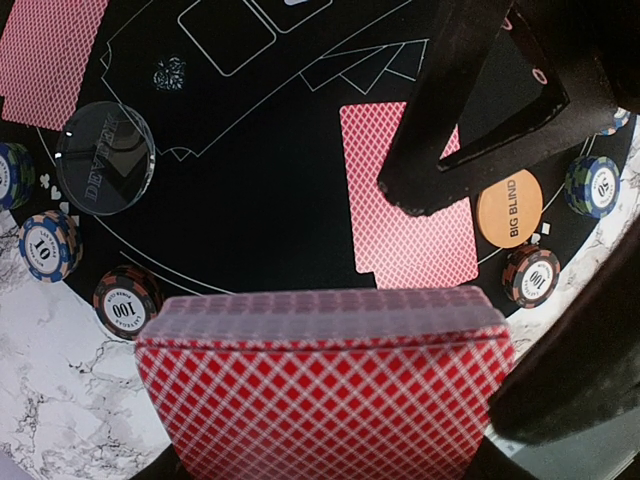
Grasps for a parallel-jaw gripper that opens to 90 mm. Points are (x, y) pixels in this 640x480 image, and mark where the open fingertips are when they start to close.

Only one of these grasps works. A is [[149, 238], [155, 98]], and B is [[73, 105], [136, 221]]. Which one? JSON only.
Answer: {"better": "B", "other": "slips"}

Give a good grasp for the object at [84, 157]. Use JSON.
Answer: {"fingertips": [[104, 83], [114, 230]]}

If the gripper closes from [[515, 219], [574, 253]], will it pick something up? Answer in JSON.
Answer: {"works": false, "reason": "slips"}

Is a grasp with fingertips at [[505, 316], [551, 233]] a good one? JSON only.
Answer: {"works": true}

